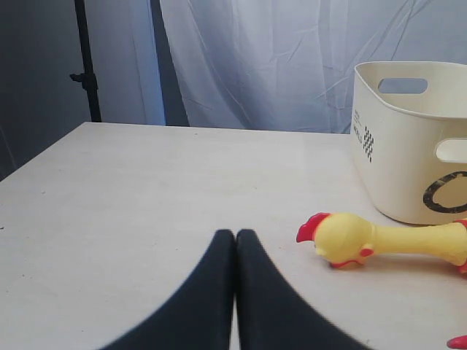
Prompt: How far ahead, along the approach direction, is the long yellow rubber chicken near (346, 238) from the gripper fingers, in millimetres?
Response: That'd be 200 millimetres.

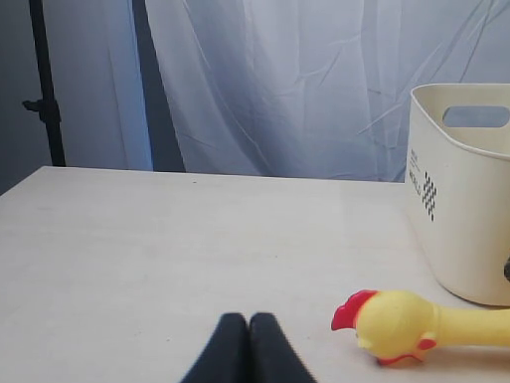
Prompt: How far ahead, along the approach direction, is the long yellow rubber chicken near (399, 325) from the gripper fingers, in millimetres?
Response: That'd be 200 millimetres.

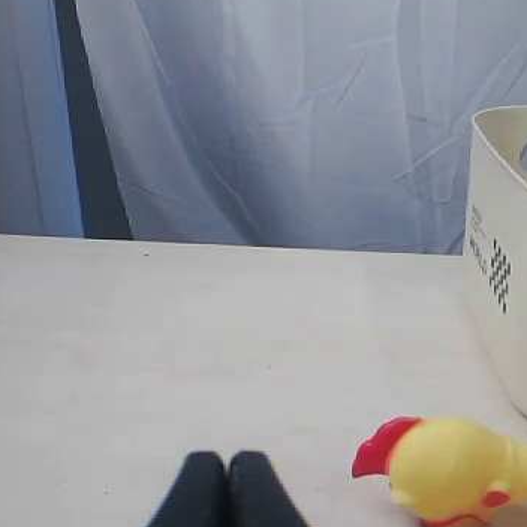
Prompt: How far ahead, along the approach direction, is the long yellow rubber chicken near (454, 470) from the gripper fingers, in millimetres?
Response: That'd be 200 millimetres.

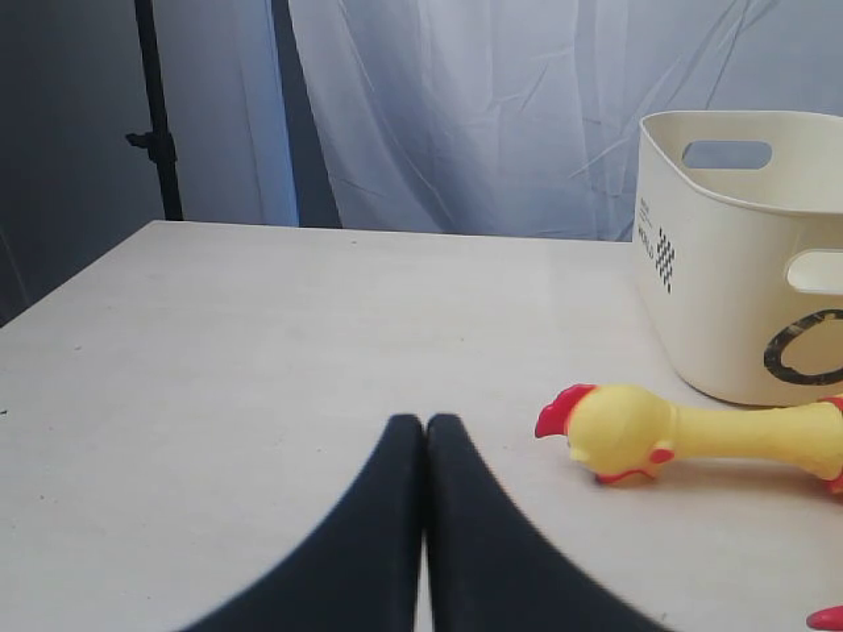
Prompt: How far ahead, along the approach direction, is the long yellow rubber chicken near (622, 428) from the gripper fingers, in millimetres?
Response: That'd be 200 millimetres.

